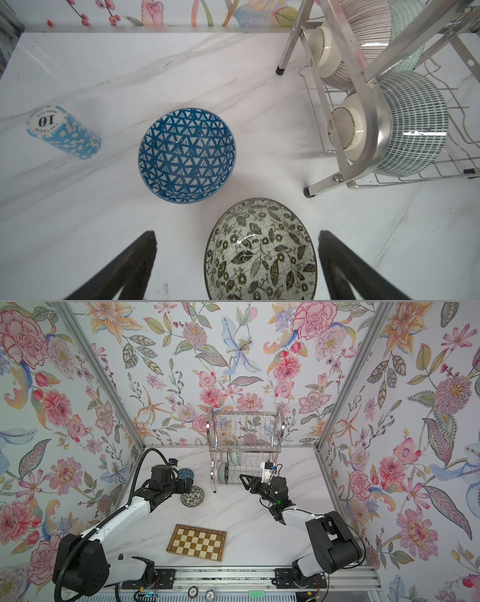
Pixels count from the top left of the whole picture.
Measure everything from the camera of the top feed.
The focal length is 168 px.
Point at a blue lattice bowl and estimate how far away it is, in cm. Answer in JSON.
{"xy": [187, 155], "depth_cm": 25.4}
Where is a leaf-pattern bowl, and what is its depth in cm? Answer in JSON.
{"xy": [261, 252], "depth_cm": 21.8}
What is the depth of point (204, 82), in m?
0.319
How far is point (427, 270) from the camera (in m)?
0.236
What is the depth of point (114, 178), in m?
0.241
